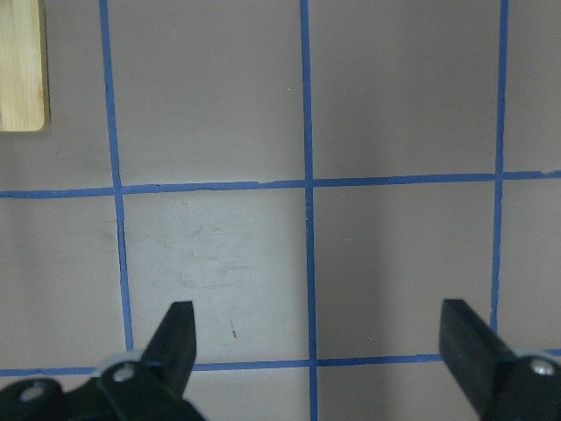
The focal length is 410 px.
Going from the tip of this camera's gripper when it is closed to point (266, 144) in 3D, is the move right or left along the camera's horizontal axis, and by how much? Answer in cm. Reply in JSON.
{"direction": "left", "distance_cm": 3.7}

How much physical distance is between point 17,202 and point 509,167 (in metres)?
0.614

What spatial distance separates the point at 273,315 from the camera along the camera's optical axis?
0.530 meters

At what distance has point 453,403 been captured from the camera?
21.62 inches

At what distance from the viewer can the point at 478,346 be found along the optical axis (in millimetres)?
114

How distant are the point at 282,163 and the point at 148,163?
0.165 meters

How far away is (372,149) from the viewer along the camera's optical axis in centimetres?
50.6

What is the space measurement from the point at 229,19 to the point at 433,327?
46.2cm

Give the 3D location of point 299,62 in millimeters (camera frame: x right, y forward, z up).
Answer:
(14, 493, 176)

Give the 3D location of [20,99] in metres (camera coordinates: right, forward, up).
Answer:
(-0.319, 0.487, 0.131)

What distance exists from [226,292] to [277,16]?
34.4 cm

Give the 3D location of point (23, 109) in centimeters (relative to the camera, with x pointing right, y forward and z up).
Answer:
(-31.6, 48.8, 11.9)

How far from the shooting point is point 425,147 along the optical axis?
507mm

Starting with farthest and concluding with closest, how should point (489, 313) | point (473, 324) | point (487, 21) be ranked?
1. point (489, 313)
2. point (487, 21)
3. point (473, 324)

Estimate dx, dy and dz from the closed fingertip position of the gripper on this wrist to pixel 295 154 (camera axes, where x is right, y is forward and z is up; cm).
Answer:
(-0.1, 34.6, 10.5)

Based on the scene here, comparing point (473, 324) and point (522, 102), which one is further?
point (522, 102)

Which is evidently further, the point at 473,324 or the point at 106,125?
the point at 106,125

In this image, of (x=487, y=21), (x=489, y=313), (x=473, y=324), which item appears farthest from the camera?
(x=489, y=313)

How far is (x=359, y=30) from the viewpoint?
1.604ft

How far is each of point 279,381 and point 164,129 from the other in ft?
1.169

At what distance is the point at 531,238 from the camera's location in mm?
523

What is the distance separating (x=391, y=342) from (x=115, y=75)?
0.481 m

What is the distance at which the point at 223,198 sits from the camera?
0.511 m

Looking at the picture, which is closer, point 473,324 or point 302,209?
point 473,324

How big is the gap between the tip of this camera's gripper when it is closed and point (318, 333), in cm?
39.6

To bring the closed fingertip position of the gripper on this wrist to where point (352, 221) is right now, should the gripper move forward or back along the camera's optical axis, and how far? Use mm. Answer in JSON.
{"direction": "forward", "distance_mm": 357}

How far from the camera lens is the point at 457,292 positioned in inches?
20.88
